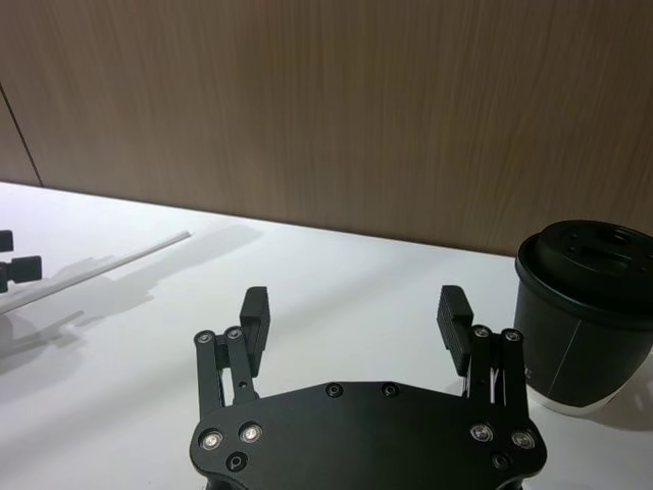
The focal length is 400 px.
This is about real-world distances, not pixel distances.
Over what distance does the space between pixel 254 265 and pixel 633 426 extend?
0.329 metres

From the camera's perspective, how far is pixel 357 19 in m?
0.348

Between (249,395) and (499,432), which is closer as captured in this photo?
(499,432)

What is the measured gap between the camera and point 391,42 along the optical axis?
1.142 feet

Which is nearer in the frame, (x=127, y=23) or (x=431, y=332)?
(x=431, y=332)

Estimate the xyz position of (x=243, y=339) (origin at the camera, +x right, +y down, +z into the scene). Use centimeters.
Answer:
(-3.2, 3.6, 15.1)

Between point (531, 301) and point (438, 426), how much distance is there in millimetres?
146

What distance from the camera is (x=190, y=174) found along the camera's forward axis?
49.5 cm

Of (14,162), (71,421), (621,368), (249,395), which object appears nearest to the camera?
(249,395)

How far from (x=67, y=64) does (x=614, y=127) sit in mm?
581

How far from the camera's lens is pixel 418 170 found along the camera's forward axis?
0.398 meters

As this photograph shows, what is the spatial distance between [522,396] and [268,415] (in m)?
0.084

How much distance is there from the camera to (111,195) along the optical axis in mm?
560

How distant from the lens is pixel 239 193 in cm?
48.6

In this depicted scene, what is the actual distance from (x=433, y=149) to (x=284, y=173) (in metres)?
0.165

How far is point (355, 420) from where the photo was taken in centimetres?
11.2

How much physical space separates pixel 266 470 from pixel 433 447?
44mm

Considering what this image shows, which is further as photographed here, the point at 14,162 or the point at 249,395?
the point at 14,162

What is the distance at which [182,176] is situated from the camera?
1.645 feet

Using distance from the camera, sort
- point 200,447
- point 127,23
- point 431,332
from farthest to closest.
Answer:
point 127,23 > point 431,332 > point 200,447

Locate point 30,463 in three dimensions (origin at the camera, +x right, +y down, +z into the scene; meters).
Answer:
(-0.182, 0.134, 0.242)

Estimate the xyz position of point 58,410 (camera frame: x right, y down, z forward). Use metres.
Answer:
(-0.185, 0.114, 0.273)

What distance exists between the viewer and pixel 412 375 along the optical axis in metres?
0.297
